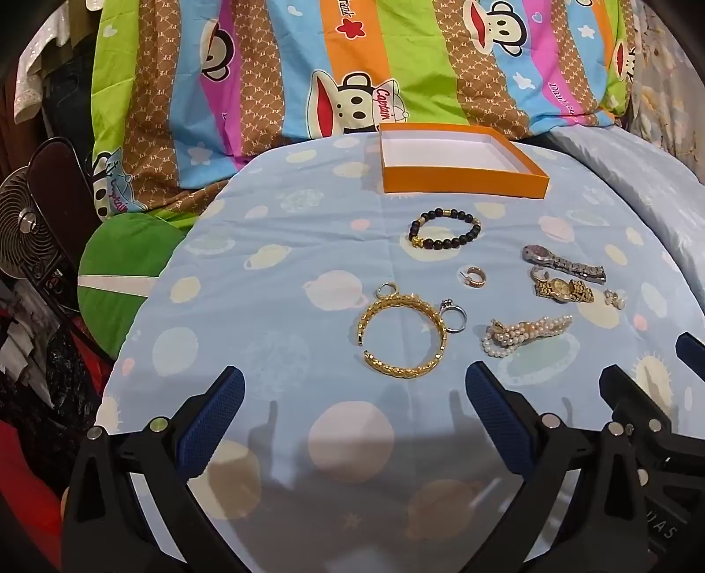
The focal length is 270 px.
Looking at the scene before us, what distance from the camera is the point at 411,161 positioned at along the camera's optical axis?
1.133 feet

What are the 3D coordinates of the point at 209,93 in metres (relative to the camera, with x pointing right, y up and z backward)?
(-0.343, 0.462, -0.460)

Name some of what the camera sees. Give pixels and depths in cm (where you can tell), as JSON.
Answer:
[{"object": "black bead bracelet", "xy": [444, 229]}, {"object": "empty orange box", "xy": [463, 178], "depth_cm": 26.6}, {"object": "silver ring", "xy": [454, 315]}, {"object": "gold watch", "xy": [562, 288], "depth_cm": 17.0}, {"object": "gold bangle", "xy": [403, 337]}, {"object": "fan", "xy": [27, 229]}]

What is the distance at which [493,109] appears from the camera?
1.430 feet

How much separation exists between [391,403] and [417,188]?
0.228 m

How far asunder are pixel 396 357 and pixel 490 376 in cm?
7.9

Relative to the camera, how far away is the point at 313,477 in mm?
119

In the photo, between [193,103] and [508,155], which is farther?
[193,103]

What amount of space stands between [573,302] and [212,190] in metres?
0.655

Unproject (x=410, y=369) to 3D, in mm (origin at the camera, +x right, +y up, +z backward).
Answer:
(35, -49, -153)

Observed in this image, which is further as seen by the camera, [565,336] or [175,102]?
[175,102]

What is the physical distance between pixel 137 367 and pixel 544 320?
1.036 feet

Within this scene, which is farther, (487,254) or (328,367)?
(487,254)

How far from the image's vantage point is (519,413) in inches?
2.59

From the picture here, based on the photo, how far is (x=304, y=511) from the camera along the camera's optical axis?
0.105 metres

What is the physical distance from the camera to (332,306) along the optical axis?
0.196 metres

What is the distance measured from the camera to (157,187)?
454mm

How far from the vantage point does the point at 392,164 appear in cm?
34.2
